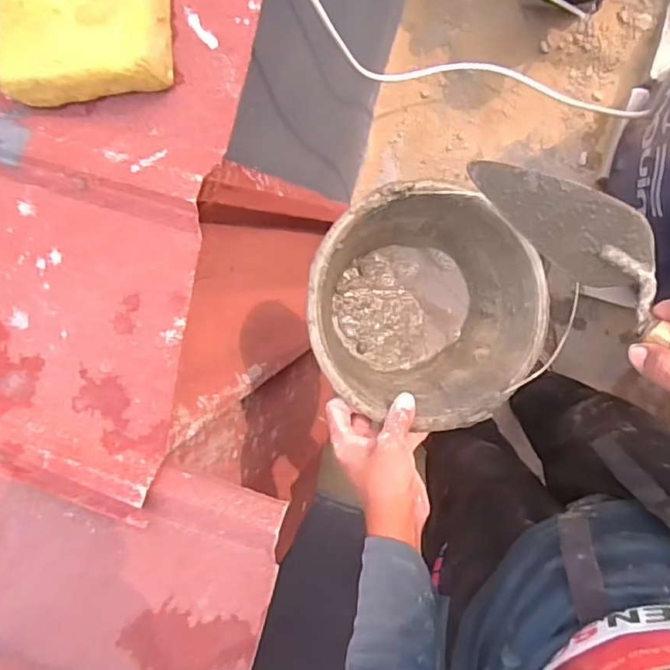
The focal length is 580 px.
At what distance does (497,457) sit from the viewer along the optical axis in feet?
2.68

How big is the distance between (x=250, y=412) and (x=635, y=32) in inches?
43.76

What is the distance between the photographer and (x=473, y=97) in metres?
1.24

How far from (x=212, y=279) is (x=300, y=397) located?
14.88 inches

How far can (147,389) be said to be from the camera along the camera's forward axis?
1.701ft

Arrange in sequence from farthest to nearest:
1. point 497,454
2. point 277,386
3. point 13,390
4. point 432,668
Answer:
point 277,386 → point 497,454 → point 13,390 → point 432,668

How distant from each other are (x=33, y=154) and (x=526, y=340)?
1.654ft

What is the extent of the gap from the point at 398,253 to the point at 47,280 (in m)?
0.38

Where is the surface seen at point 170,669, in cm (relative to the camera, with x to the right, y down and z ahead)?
(-14.8, 30.4, 56.7)

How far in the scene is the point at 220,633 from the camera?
556 mm

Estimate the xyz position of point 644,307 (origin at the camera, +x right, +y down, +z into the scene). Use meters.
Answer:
(0.226, -0.020, 0.402)

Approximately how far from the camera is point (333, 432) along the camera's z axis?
552 millimetres

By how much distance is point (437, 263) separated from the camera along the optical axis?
705 mm

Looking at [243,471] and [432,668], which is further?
[243,471]

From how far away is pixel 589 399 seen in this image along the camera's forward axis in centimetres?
84.4

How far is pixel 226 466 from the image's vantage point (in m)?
0.83

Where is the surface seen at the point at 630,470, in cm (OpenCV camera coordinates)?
(27.6, 12.6, 52.8)

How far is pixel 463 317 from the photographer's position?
2.323ft

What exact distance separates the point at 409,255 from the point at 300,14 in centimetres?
34.4

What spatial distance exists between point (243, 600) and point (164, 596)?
0.08m

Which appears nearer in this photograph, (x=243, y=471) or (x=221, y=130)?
(x=221, y=130)

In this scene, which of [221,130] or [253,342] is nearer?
[221,130]

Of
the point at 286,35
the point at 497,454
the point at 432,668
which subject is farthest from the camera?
the point at 497,454
